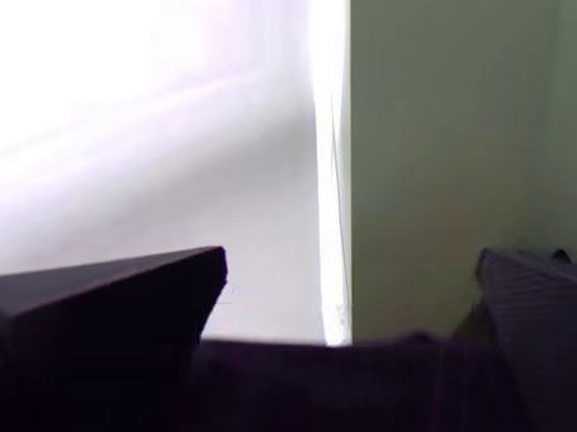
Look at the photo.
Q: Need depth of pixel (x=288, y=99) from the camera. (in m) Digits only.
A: 0.507
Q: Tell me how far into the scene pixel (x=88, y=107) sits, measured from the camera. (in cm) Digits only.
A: 35.2
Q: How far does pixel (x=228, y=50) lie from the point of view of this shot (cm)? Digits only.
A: 42.3
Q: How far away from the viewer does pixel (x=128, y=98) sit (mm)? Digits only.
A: 375
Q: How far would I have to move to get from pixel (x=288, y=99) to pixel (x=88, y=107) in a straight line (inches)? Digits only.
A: 9.6
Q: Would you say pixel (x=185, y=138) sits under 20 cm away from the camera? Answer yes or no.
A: no
